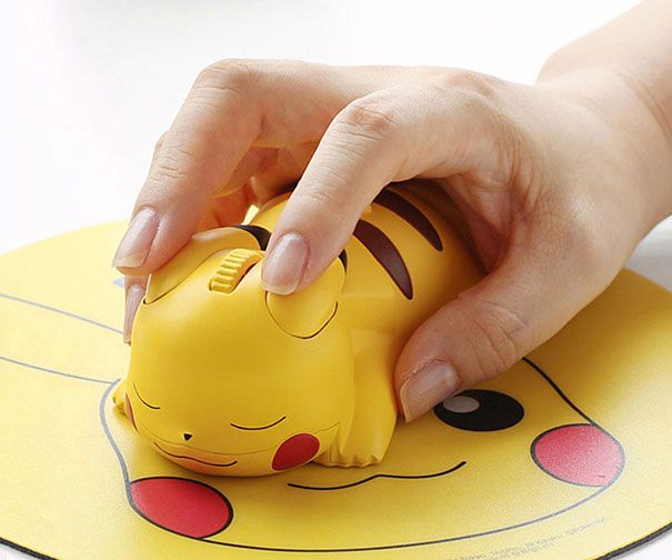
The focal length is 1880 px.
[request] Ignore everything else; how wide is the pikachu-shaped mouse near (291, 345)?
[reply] 0.065 metres
